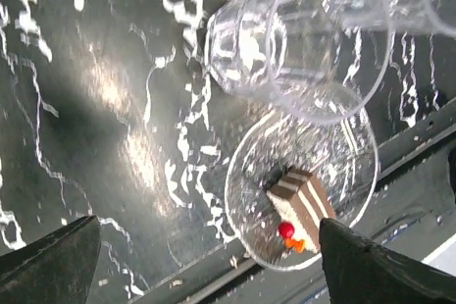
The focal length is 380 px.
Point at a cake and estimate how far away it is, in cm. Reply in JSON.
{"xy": [299, 197], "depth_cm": 29.3}
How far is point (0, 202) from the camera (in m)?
0.227
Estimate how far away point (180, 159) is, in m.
0.271
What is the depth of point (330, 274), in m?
0.134
